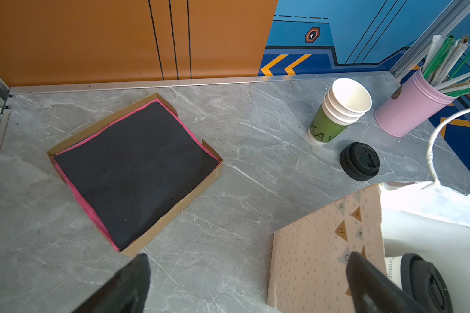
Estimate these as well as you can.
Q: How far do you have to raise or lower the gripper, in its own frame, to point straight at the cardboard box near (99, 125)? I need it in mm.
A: You'd move 43 millimeters down.
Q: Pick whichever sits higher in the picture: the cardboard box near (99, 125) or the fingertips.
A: In the picture, the cardboard box near (99, 125) appears higher than the fingertips.
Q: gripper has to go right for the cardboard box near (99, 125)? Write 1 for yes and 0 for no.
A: 0
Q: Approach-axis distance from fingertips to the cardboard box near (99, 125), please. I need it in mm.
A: 289 millimeters from the fingertips.
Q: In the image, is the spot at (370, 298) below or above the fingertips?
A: In the image, the spot at (370, 298) is below the fingertips.
